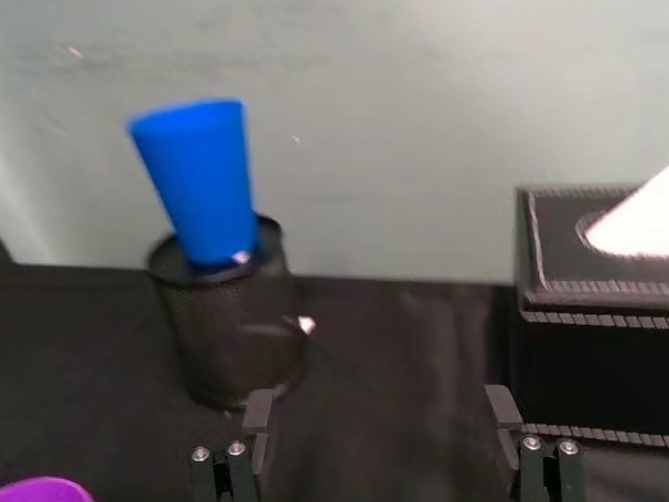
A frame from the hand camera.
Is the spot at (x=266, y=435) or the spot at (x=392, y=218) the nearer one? spot at (x=266, y=435)
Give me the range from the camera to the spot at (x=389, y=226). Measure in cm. 71.3
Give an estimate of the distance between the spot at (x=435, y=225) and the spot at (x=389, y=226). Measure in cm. 6.5
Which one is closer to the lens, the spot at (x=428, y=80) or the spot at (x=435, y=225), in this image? spot at (x=428, y=80)
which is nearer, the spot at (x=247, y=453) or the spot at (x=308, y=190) spot at (x=247, y=453)
